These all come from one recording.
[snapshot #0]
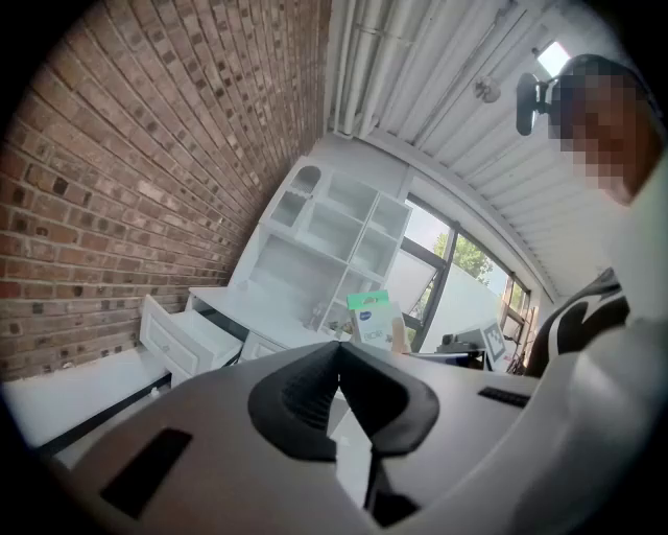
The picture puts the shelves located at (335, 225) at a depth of 1.32 m.
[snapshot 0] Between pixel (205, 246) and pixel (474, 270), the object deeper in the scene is pixel (474, 270).
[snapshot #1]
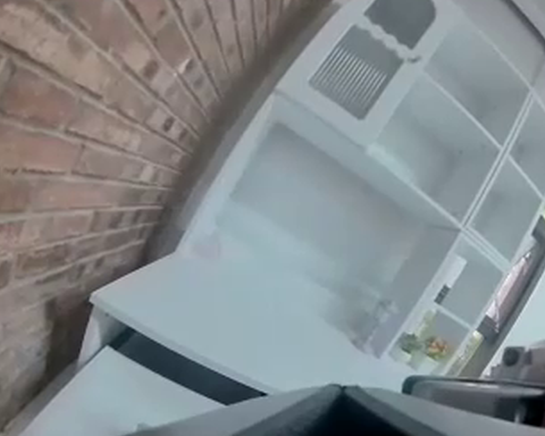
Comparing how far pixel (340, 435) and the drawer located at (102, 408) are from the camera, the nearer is pixel (340, 435).
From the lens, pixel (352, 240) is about 1.00 m away.
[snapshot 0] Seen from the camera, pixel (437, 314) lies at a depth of 1.71 m.
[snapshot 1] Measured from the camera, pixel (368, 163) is 0.77 m away.
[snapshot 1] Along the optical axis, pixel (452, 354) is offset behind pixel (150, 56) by 0.31 m.
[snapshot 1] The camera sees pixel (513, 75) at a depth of 0.69 m.
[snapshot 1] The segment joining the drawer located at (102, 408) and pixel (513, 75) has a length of 1.47 m.
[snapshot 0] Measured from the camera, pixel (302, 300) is 1.27 m away.
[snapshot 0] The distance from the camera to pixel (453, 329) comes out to 1.71 m.
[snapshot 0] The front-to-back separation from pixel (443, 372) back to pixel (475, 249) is 1.86 m.
